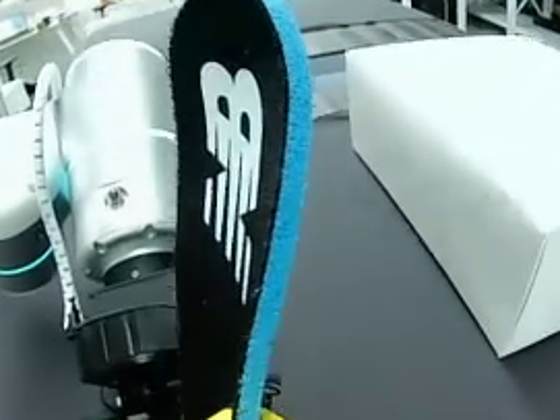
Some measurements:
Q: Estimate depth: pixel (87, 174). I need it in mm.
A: It's roughly 277 millimetres from the lens.
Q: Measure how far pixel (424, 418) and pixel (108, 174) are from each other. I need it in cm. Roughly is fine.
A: Close to 29 centimetres.
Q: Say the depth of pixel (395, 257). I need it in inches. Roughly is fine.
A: Around 17 inches.
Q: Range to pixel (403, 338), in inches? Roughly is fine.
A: It's 14 inches away.
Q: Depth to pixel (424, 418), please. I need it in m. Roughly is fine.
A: 0.29 metres, roughly.
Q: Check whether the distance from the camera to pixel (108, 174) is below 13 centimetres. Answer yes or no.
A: no
